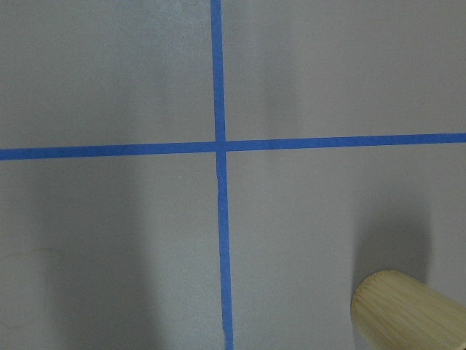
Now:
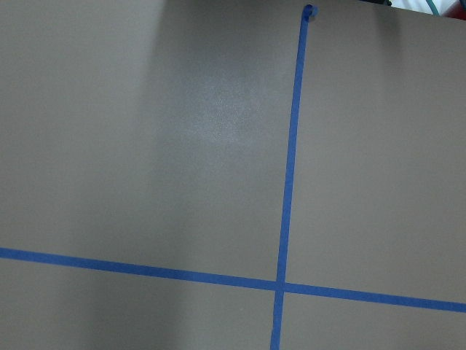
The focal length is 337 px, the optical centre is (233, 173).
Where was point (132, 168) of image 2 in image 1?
[14, 32]
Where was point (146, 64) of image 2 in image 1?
out of view
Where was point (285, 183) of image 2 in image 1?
[212, 23]
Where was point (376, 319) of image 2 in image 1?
[332, 165]
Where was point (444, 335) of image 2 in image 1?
[407, 170]
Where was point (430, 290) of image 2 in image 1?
[392, 125]
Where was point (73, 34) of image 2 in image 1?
out of view
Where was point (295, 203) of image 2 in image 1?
[227, 47]
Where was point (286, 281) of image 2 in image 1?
[226, 139]
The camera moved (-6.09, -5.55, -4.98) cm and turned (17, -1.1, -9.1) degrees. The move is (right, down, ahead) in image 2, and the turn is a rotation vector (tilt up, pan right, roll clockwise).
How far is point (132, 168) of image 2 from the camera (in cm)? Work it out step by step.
Match in image 1: (14, 32)
Lens distortion: small
Without the rotation = (14, 32) rotated by (-17, 1.1, 9.1) degrees = (56, 111)
Disparity in x = 56 - 132 = -76 px
Pixels from centre = 56 - 233 = -177 px
Depth = (focal length * move right - pixels from centre * move ahead) / disparity = (337 * (-6.09) - (-177) * (-4.98)) / (-76) = (-2052.33 - 881.46) / (-76) = -2933.79 / (-76) = 38.6 cm
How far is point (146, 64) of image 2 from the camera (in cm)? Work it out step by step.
Match in image 1: out of view, so can't triangulate
Depth ≈ 41.8 cm
